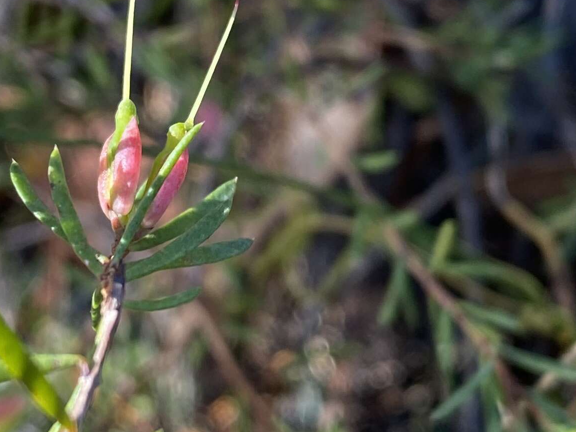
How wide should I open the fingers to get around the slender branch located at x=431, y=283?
0.002m.

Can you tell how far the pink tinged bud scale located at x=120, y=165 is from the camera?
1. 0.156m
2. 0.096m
2

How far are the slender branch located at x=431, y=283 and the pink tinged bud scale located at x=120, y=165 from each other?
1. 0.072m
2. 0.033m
1

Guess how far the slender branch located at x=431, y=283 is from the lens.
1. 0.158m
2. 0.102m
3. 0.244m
1

